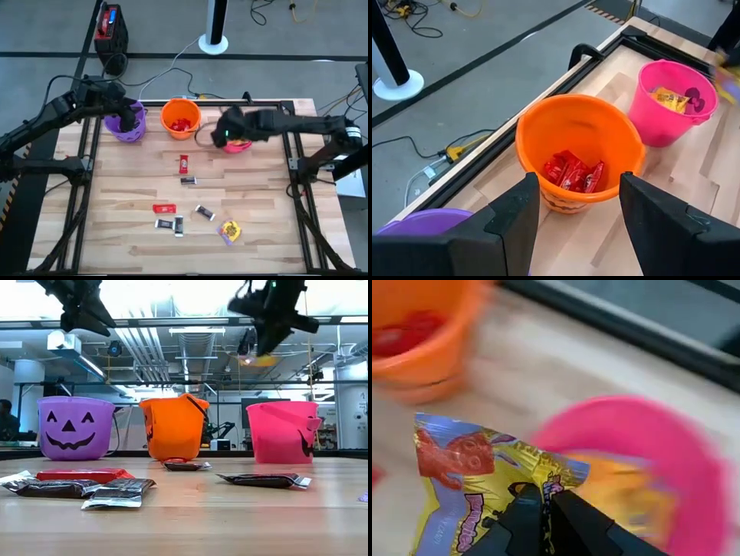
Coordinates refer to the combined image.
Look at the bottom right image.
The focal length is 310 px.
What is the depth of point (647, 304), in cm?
136.2
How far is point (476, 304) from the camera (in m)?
0.217
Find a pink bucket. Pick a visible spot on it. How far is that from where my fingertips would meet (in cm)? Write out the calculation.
Where the fingertips would meet: at (551, 499), depth ≈ 10.9 cm
Pink bucket: at (665, 469), depth ≈ 25.5 cm
Ahead = object depth − fingertip depth = 25.5 − 10.9 = 14.6 cm
Right of the fingertips ≈ 10.9 cm
Down from the fingertips ≈ -0.1 cm
Distance = √(ahead² + right² + down²) = √(14.6² + 10.9² + (-0.1)²) = 18.2 cm
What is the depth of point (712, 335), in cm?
132.7
